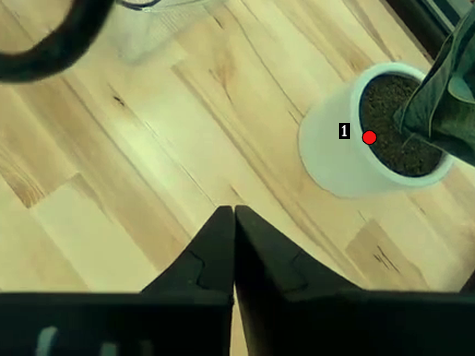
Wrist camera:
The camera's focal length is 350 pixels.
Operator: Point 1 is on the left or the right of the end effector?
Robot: right
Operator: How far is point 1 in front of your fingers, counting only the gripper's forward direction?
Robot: 14.5 cm
